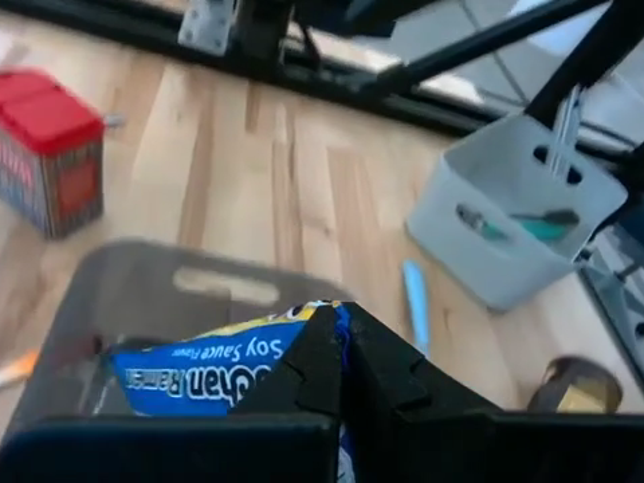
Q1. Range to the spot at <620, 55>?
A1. ~495 millimeters

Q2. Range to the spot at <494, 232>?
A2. ~354 millimeters

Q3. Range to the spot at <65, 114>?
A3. ~237 millimeters

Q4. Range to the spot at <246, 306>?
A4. ~250 millimeters

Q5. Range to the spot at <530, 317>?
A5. ~401 millimeters

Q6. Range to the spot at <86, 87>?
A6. ~380 millimeters

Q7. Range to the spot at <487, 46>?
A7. ~484 millimeters

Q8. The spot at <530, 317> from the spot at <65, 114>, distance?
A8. ~397 millimeters

